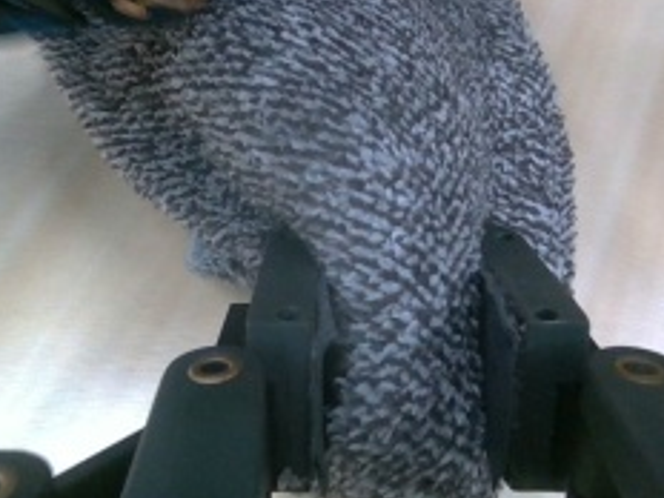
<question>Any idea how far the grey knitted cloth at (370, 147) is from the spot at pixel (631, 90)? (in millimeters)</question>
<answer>approximately 116 millimeters</answer>
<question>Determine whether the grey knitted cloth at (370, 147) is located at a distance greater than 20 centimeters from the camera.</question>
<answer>no</answer>
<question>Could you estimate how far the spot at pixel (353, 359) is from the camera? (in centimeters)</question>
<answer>approximately 8.1 centimeters</answer>
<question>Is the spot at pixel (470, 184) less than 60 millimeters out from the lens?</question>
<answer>no</answer>
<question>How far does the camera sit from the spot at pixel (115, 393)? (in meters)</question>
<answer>approximately 0.127 meters</answer>
